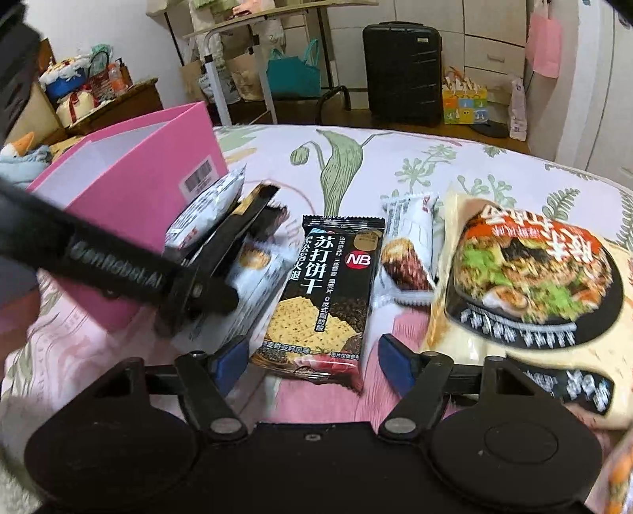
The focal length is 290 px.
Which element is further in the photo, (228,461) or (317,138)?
(317,138)

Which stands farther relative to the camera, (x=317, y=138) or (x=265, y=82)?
(x=265, y=82)

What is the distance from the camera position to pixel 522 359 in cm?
11.4

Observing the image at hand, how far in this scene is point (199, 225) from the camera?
22.6cm

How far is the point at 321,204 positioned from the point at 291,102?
1416 millimetres

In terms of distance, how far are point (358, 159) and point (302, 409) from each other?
0.265 meters

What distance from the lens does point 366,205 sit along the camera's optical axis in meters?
0.253

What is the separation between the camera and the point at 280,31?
1.266 m

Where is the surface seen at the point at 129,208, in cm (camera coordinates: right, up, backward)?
(-14.3, 5.2, -19.5)

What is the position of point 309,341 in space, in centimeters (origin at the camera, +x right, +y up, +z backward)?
(-0.2, -3.4, -15.2)

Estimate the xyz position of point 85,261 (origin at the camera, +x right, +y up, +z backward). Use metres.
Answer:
(-0.068, 0.004, -0.069)

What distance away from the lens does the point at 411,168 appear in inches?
11.24

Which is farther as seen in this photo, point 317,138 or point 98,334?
point 317,138

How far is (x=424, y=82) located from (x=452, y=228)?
1322 mm

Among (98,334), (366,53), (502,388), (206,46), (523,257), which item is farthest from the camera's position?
(366,53)

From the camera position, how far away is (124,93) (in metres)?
0.920

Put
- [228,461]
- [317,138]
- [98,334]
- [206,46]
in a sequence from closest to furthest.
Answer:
[228,461]
[98,334]
[317,138]
[206,46]

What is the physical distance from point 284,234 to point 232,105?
65.24 inches

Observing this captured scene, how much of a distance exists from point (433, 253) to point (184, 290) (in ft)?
0.503

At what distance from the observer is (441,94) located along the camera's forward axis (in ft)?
3.789

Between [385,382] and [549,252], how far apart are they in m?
0.127

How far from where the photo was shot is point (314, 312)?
0.161 m

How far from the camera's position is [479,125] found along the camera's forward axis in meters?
1.224
